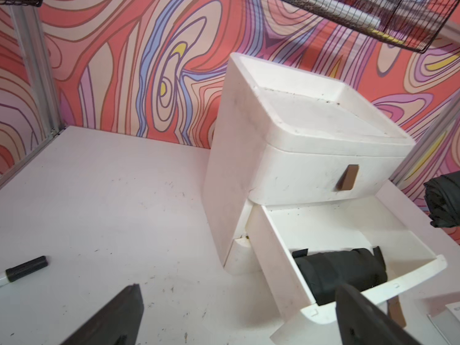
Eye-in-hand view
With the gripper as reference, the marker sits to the left.
